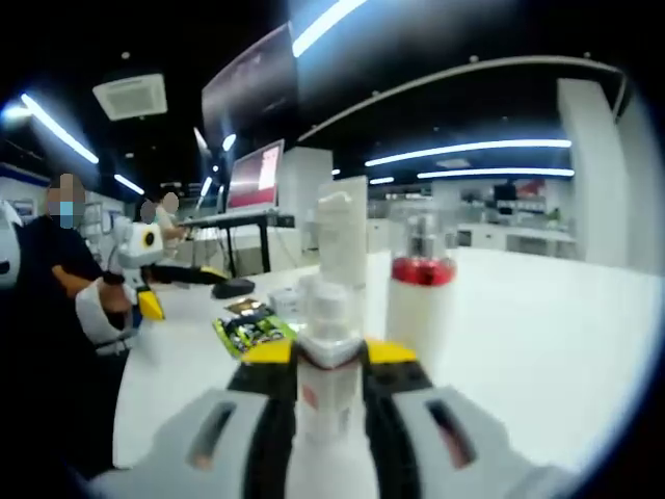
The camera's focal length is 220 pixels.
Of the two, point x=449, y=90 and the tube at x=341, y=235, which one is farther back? point x=449, y=90
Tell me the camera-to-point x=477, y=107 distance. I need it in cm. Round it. 229 centimetres
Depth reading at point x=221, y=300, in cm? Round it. 40 centimetres
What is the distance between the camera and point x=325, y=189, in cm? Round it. 19 centimetres
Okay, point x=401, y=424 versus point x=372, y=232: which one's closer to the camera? point x=401, y=424
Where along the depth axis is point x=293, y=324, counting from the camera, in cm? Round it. 31 centimetres
